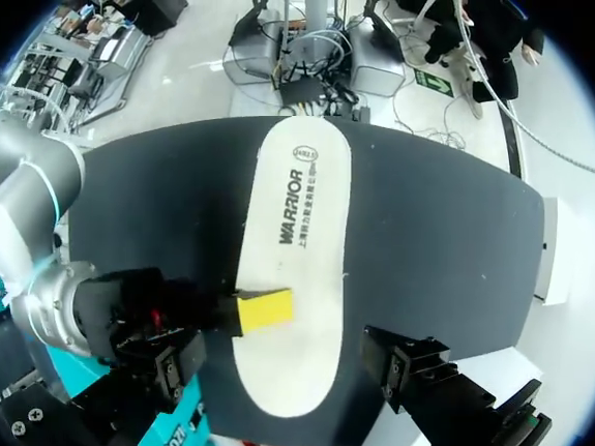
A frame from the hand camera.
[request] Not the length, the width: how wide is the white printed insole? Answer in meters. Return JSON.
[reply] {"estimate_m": 0.071}
